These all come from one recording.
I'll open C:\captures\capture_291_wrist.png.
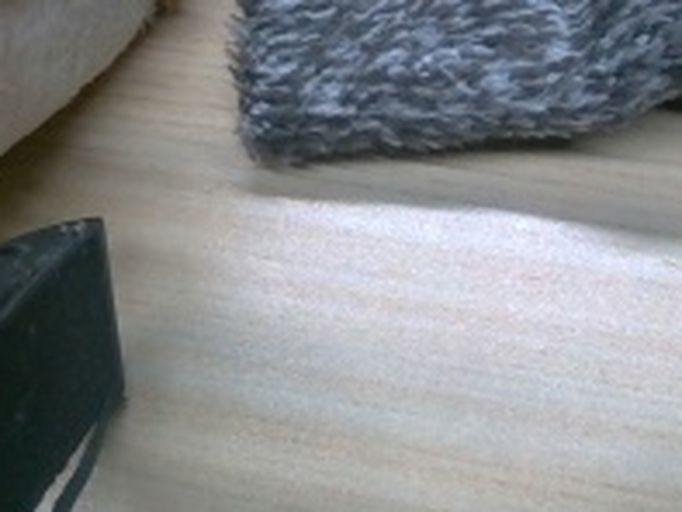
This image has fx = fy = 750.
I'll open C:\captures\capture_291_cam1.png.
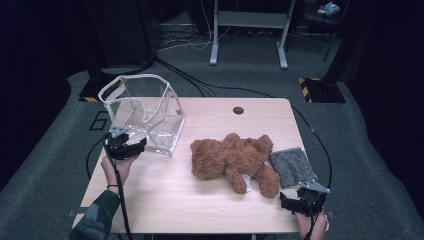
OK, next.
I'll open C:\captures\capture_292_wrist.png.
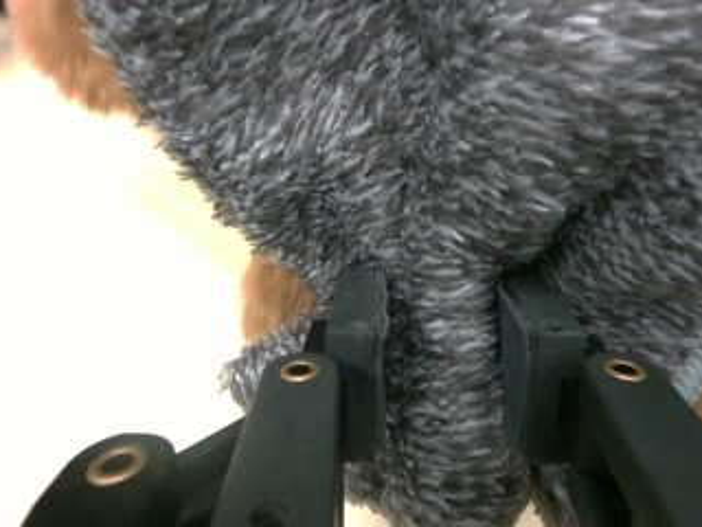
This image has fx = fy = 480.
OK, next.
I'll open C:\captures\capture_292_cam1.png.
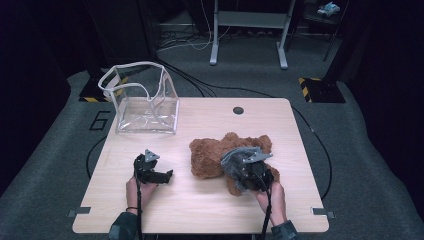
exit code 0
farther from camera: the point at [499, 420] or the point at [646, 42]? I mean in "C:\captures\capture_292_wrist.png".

the point at [499, 420]

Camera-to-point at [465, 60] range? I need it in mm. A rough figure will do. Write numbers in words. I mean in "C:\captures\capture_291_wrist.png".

ninety-eight millimetres

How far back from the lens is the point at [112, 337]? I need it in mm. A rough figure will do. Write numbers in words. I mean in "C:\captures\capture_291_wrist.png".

eighty-six millimetres

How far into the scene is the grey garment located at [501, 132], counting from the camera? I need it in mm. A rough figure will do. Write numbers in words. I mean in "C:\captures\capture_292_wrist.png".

eighty-three millimetres

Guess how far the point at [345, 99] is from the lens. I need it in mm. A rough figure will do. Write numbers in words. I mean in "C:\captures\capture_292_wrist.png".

eighty-three millimetres

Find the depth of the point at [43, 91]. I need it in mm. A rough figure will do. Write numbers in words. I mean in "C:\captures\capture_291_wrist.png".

one hundred three millimetres

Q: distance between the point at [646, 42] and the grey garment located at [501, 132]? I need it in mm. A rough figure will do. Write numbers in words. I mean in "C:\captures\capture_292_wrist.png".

twenty-eight millimetres

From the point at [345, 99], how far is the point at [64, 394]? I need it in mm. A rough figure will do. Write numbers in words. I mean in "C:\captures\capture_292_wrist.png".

one hundred fifty-five millimetres

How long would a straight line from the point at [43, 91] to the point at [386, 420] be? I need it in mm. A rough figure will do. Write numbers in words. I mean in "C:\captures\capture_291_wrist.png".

sixty-three millimetres

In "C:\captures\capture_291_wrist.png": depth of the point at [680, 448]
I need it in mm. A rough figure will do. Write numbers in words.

ninety-four millimetres

